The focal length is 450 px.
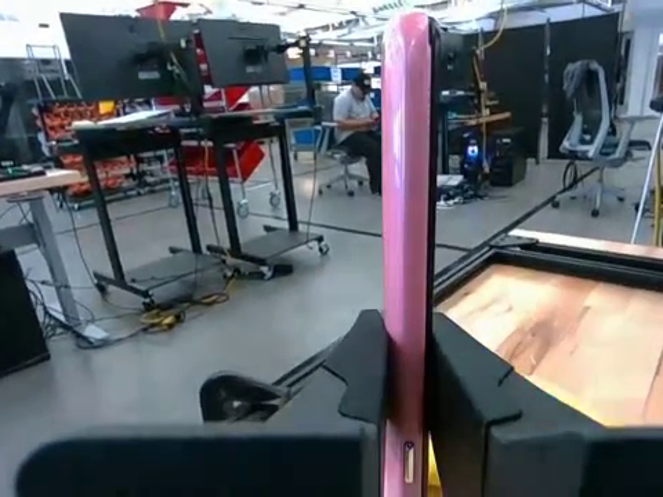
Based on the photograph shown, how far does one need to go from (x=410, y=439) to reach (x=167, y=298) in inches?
109.20

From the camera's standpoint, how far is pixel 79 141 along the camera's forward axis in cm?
242.7

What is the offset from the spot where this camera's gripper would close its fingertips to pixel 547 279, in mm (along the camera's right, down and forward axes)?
(297, 25, 521)

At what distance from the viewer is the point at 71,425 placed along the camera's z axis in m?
1.731

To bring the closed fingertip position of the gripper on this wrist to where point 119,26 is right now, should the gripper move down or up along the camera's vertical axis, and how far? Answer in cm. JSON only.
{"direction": "up", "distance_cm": 123.7}

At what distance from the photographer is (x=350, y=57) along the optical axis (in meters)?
5.097

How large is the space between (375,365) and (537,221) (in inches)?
145.73

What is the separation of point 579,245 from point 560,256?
78 mm

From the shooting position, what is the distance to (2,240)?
2208 millimetres

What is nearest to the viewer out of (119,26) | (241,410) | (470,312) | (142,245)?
(241,410)

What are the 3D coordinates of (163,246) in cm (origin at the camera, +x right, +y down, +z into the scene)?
(-127.9, -1.4, 352.6)

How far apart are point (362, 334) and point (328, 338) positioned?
2073 millimetres

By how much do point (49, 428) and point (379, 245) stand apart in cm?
222.3

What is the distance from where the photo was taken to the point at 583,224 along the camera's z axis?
3222 mm

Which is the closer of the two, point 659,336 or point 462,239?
point 659,336

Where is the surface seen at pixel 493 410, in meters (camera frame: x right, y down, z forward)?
(0.023, 0.023, 0.061)

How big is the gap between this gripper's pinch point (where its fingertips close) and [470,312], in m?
0.480

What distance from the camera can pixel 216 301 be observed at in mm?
2656

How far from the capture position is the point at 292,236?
10.773 ft

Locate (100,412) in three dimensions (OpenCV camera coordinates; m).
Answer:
(-0.899, 0.640, 1.794)

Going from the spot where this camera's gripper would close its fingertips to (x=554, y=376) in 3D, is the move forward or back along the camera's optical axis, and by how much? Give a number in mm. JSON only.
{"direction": "forward", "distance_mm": 308}

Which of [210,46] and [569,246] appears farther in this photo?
[210,46]

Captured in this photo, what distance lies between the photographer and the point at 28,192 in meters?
2.156

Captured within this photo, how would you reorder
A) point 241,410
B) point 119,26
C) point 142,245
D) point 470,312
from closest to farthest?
1. point 241,410
2. point 470,312
3. point 119,26
4. point 142,245

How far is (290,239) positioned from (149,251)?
1.066 metres

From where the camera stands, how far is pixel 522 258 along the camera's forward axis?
0.680 m

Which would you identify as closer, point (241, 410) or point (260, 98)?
point (241, 410)
